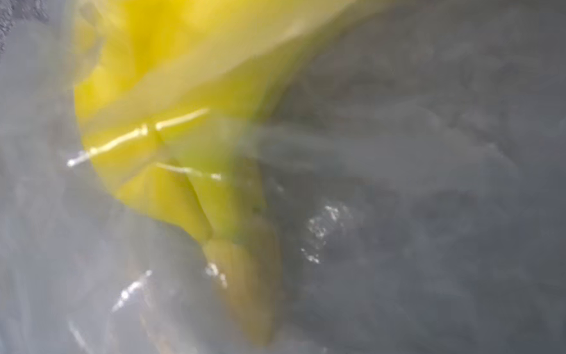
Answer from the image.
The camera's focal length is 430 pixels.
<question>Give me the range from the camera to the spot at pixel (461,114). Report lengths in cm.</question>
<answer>16.5 centimetres</answer>
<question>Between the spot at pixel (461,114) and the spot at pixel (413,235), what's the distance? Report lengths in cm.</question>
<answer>4.1 centimetres</answer>
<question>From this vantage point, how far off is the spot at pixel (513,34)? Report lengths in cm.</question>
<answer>16.6 centimetres</answer>
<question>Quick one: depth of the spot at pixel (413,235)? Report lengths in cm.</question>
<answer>16.2 centimetres</answer>
